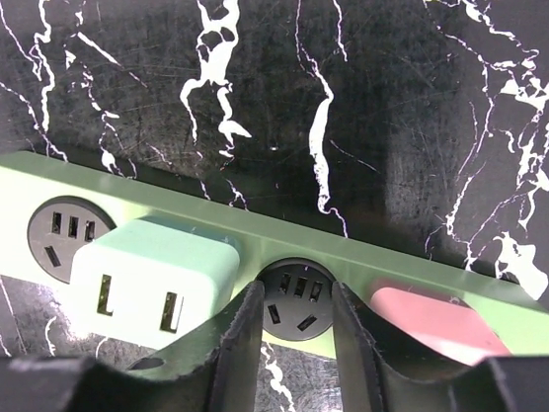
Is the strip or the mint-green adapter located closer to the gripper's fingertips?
The strip
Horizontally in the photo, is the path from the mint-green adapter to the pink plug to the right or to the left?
Right
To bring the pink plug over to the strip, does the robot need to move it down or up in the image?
Up
